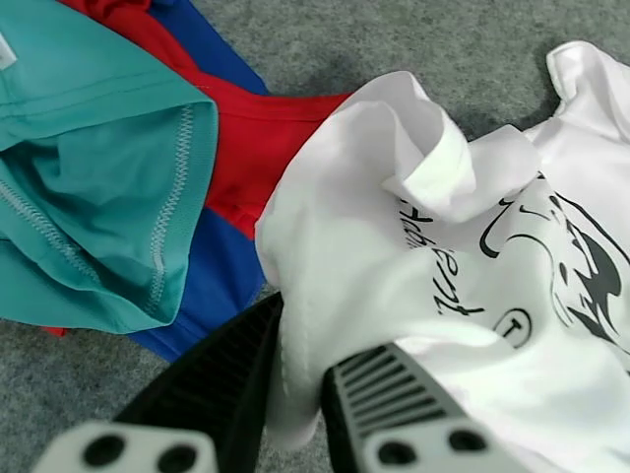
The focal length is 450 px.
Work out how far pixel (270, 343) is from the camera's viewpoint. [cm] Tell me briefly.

It's 11.2 cm away.

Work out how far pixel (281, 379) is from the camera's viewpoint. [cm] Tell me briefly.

It's 11.4 cm away.

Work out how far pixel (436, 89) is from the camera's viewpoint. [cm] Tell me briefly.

It's 25.1 cm away.

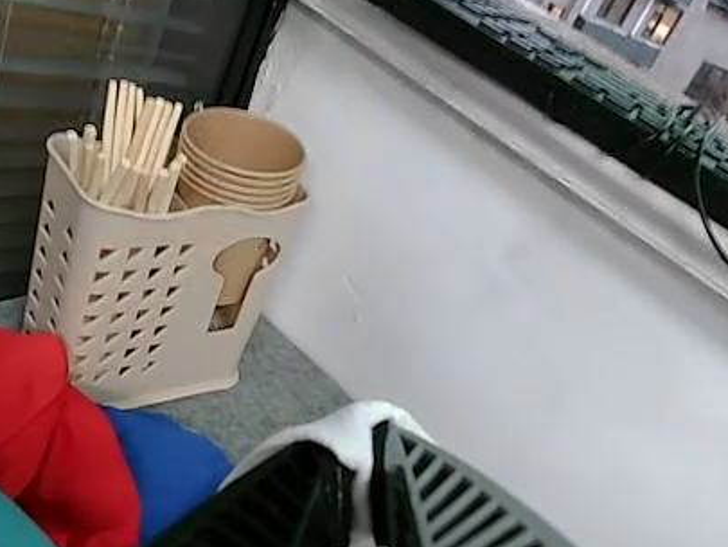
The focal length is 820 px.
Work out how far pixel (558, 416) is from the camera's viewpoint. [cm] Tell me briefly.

It's 51.0 cm away.

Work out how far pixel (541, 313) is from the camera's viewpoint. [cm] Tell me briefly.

It's 50.9 cm away.

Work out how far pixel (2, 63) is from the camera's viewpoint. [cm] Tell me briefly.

It's 49.0 cm away.

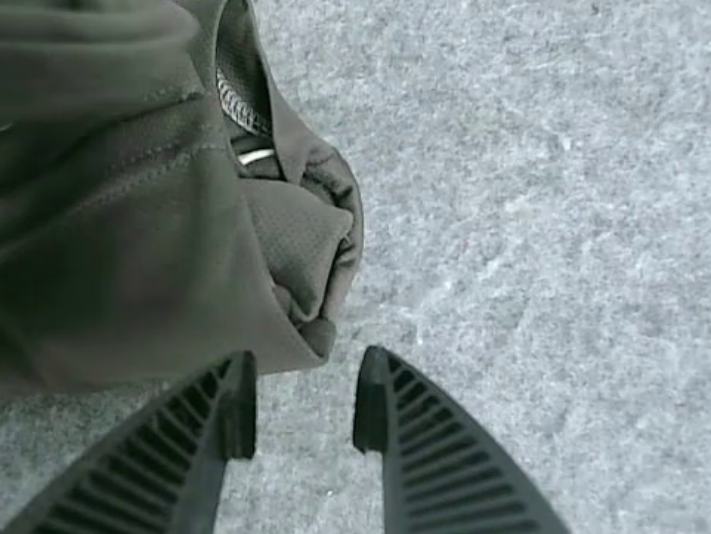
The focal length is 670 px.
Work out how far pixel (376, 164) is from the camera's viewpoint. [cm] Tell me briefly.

It's 19.9 cm away.

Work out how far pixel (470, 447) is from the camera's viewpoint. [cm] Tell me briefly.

It's 10.2 cm away.

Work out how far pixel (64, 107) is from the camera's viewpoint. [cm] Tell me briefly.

It's 12.8 cm away.

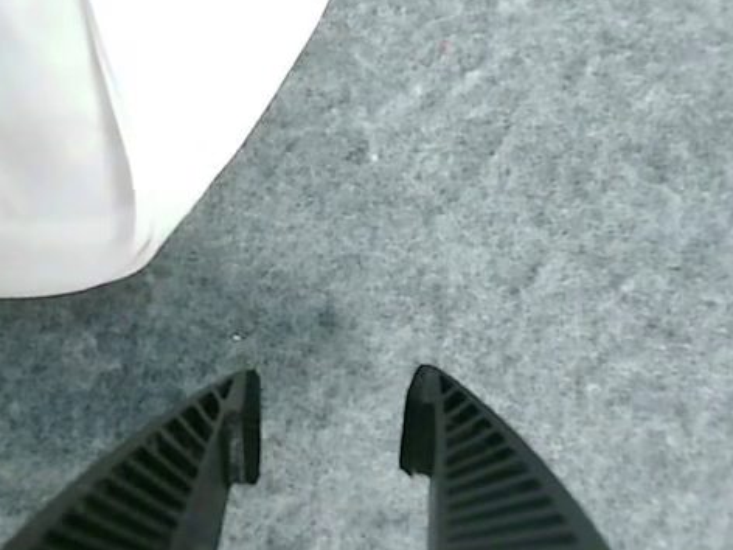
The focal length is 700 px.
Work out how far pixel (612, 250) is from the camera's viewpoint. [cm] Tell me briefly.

It's 15.4 cm away.

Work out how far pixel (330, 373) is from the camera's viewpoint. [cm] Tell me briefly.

It's 14.8 cm away.

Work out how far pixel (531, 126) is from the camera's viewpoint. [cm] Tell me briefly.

It's 15.6 cm away.

